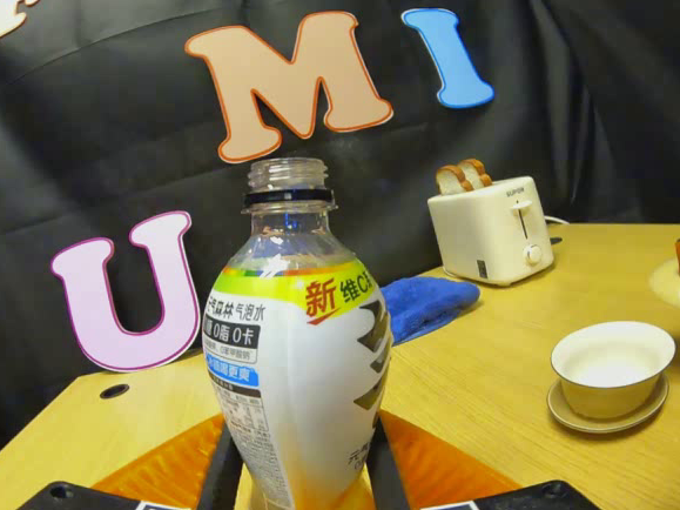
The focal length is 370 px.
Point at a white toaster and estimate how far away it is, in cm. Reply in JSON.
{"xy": [486, 219], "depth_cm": 45.4}
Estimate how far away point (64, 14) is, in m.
0.52
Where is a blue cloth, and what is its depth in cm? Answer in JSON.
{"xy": [424, 299], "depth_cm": 44.8}
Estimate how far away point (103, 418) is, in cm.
39.4
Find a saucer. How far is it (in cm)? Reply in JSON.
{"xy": [570, 418], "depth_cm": 16.3}
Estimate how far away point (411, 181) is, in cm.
67.4
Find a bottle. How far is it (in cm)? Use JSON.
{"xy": [293, 319], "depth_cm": 8.9}
